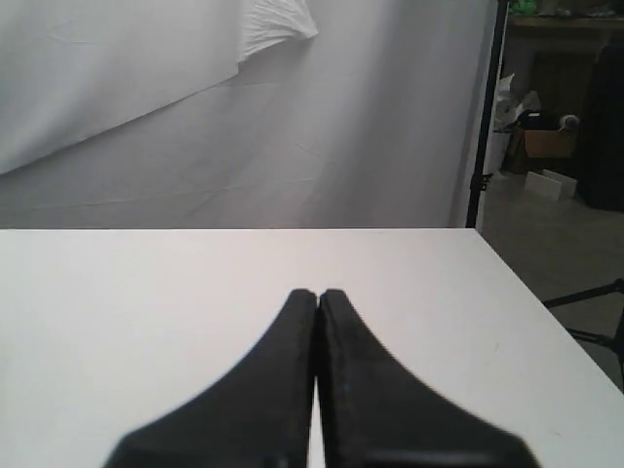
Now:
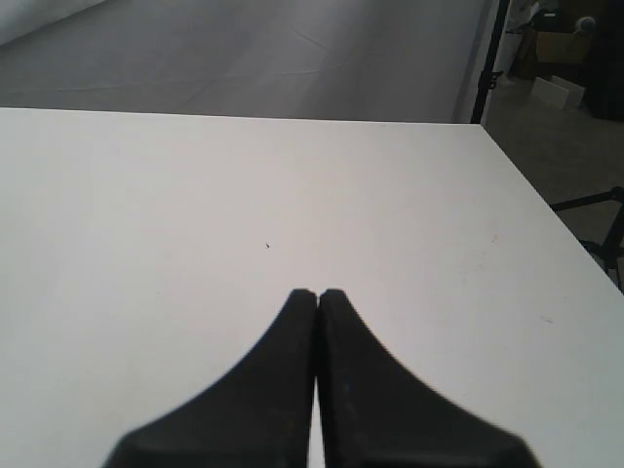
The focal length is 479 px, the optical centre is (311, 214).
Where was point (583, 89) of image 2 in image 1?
[575, 181]
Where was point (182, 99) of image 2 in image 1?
[188, 209]
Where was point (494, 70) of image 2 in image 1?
[484, 172]
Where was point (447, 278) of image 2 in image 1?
[451, 392]
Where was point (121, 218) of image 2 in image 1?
[126, 340]
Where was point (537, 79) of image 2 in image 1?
[529, 173]
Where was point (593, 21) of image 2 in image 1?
[576, 119]
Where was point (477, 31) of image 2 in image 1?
[463, 138]
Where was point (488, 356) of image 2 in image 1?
out of view
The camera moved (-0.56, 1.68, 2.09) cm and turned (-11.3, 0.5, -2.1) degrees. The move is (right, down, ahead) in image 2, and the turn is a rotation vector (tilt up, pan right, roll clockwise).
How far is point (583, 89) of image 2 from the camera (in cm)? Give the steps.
Same point in image 1: (575, 181)
Lens distortion: small
With the camera's turn undone = (575, 181) rotated by (11.3, -0.5, 2.1) degrees = (581, 94)
Disparity in y = 94 - 89 = 5 px, too small to triangulate
Depth by eye ≈ 282.1 cm
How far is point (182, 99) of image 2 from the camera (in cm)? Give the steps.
Same point in image 1: (188, 209)
Lens distortion: small
With the camera's turn undone = (188, 209) rotated by (11.3, -0.5, 2.1) degrees = (183, 108)
Disparity in y = 108 - 99 = 9 px, too small to triangulate
Depth by eye ≈ 120.4 cm
